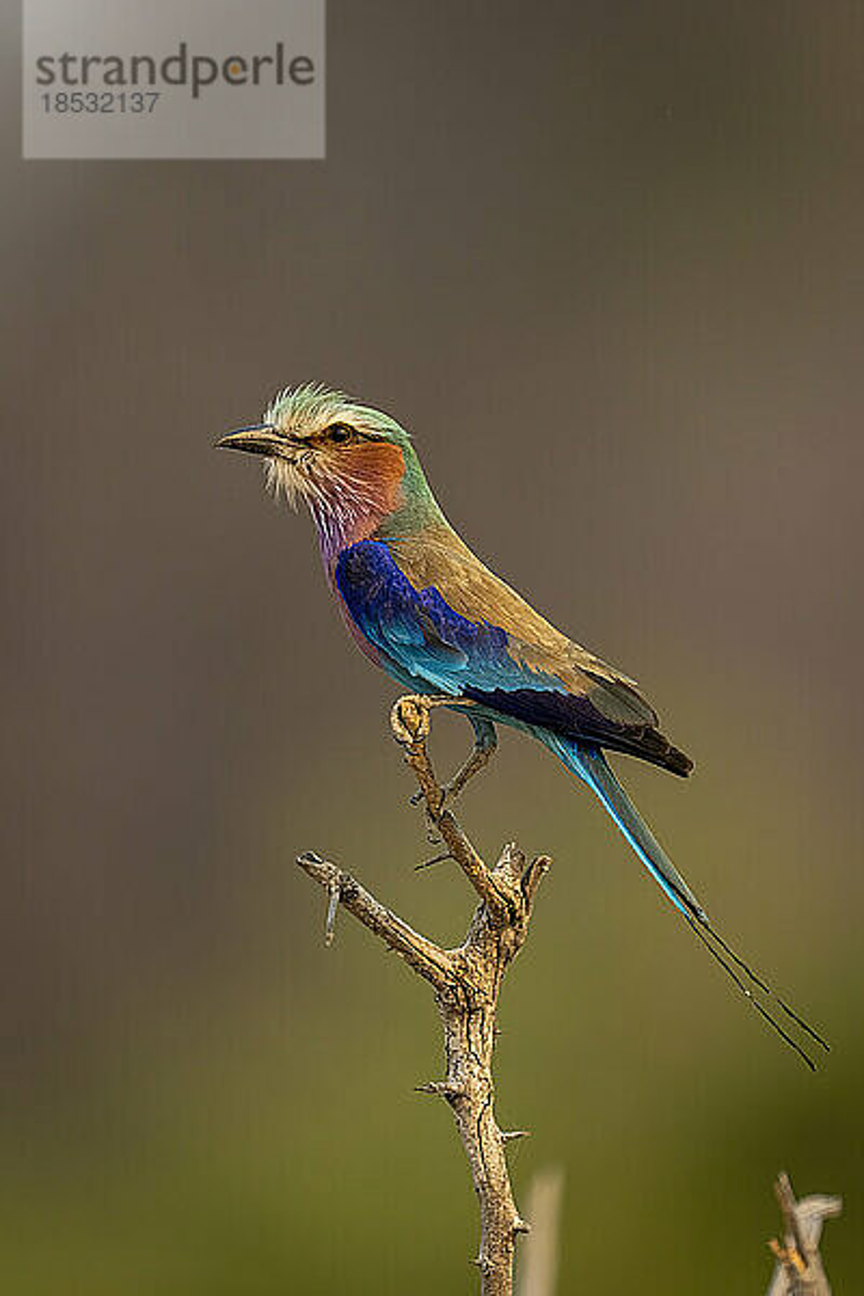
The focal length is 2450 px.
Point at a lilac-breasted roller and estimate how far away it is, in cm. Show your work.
Location: (465, 618)
Edges: (271, 405), (821, 1040)
Apparent size = √((821 - 271)² + (1040 - 405)²) = 840 px
Actual size ≈ 36.1 cm
Depth = focal length · actual size / apparent size = 2450 · 36.1 / 840 = 105.3 cm
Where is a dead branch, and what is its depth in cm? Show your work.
Location: (800, 1243)
Edges: (785, 1171), (798, 1294)
Apparent size = √((798 - 785)² + (1294 - 1171)²) = 124 px
Actual size ≈ 4.7 cm
Depth = focal length · actual size / apparent size = 2450 · 4.7 / 124 = 92.9 cm
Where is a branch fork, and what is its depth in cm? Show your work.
Location: (459, 986)
Edges: (411, 696), (510, 1292)
Apparent size = √((510 - 411)² + (1292 - 696)²) = 604 px
Actual size ≈ 25.9 cm
Depth = focal length · actual size / apparent size = 2450 · 25.9 / 604 = 105.1 cm
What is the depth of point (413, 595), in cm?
104.3
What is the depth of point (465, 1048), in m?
1.050
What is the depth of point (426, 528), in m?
1.085
